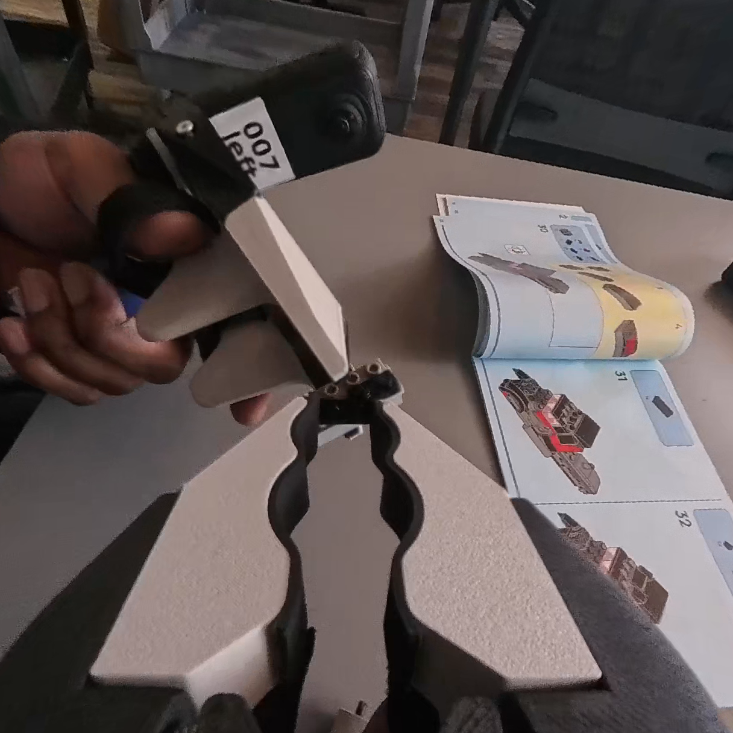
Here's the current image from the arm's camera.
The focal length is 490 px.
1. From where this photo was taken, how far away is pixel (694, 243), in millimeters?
approximately 426mm
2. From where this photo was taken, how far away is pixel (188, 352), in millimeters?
approximately 222mm
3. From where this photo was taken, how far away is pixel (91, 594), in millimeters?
approximately 68mm
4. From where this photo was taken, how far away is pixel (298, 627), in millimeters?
approximately 71mm
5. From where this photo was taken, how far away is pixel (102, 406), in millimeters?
approximately 249mm
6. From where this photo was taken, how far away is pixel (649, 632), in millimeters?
approximately 67mm
